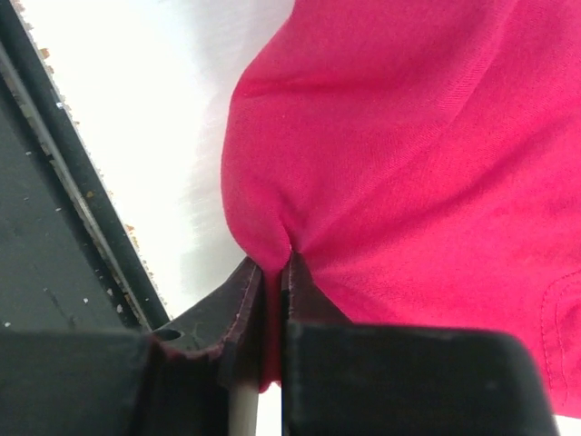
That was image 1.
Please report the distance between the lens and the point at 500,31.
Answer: 133 mm
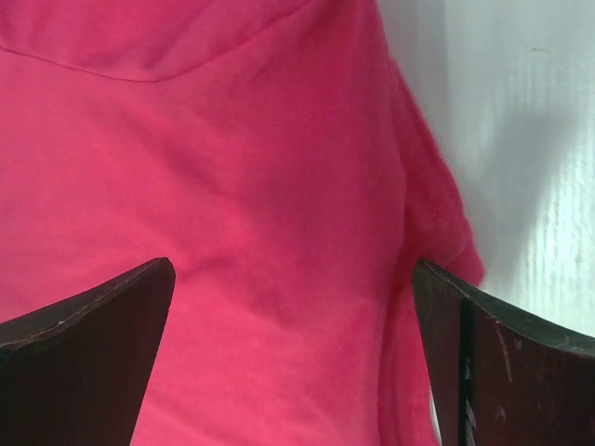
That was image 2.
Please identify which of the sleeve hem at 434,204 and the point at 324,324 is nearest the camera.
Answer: The sleeve hem at 434,204
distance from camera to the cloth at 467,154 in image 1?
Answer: 143 mm
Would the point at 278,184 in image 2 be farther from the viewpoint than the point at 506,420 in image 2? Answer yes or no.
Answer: Yes
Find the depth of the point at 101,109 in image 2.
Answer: 170 mm
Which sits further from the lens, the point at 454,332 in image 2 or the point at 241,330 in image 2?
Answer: The point at 241,330 in image 2
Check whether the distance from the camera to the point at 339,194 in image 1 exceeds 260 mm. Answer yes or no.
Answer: No
